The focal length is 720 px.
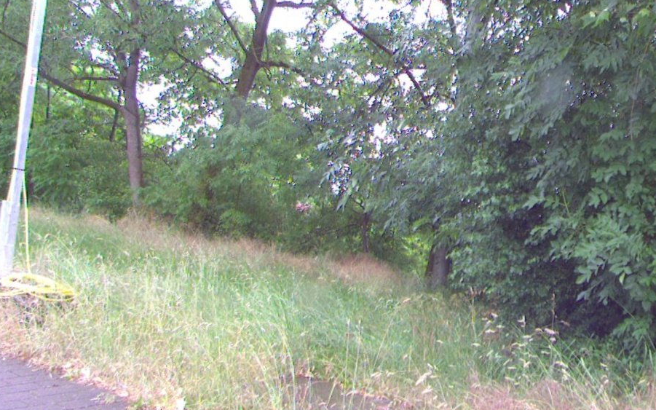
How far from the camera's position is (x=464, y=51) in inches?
191

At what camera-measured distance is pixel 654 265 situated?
164 inches

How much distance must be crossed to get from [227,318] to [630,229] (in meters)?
3.79

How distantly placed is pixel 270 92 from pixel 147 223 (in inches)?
182

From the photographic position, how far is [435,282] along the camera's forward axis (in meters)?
14.1

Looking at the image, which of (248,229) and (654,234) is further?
(248,229)

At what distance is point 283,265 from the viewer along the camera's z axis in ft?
45.7

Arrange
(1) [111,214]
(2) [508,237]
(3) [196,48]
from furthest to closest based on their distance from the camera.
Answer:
(3) [196,48] → (1) [111,214] → (2) [508,237]

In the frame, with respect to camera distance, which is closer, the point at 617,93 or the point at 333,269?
the point at 617,93

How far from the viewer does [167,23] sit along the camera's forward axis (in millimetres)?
13192

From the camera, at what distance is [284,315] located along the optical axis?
6724 mm

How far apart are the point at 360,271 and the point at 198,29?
713 centimetres

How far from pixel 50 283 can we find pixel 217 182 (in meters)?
8.24

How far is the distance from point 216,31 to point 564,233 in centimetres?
1221

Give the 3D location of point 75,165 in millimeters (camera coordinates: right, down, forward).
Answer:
(-6119, -913, 19565)

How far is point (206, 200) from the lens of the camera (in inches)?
623

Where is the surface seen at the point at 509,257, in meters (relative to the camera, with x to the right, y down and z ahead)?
(1.44, 0.40, 5.57)

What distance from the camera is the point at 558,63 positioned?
13.6ft

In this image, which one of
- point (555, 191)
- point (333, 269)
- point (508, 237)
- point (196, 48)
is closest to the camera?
point (555, 191)

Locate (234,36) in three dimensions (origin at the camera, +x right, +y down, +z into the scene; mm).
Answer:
(-2182, -3918, 18436)

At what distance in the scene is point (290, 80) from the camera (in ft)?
56.4

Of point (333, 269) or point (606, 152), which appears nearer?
point (606, 152)

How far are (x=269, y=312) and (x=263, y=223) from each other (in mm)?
10653
